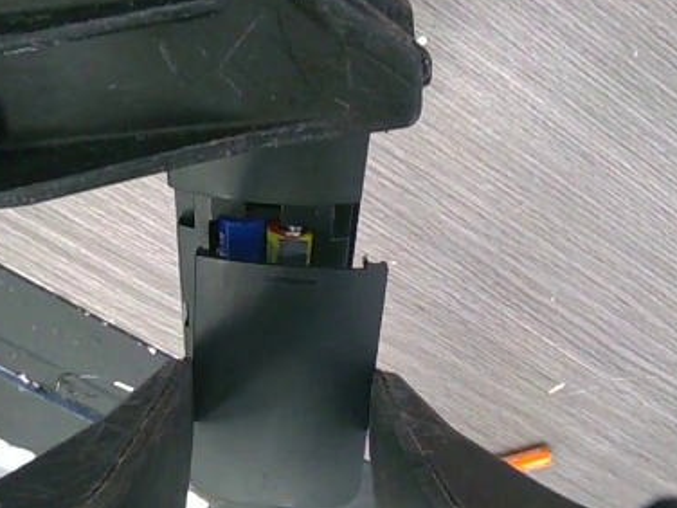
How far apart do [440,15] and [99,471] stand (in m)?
0.232

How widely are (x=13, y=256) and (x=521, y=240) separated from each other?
0.233 m

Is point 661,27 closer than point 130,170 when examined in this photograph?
No

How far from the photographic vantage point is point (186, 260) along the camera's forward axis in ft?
0.474

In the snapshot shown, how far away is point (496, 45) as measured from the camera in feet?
0.909

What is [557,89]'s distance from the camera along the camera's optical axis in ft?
0.936

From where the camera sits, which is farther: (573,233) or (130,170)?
(573,233)

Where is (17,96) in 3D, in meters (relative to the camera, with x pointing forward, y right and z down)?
(0.112, -0.052, -0.026)

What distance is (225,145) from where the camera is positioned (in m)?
0.116

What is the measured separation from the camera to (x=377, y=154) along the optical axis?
0.298m

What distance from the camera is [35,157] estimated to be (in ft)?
0.377

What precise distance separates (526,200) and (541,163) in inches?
0.69

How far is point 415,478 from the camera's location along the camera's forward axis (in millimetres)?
85

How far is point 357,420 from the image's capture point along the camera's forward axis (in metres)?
0.146

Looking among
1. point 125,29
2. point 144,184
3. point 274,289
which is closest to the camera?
point 125,29

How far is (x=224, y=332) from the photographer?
0.138m

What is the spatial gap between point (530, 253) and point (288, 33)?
0.233 meters

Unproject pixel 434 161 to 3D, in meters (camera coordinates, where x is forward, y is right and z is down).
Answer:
(0.300, 0.040, -0.038)

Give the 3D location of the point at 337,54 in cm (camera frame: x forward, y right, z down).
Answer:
(11.2, 0.0, -3.1)

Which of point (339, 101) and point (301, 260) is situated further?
point (301, 260)

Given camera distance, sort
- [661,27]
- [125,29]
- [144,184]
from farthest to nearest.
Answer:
[144,184] → [661,27] → [125,29]

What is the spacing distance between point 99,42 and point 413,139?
19.9cm

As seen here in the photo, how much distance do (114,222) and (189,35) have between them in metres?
0.220
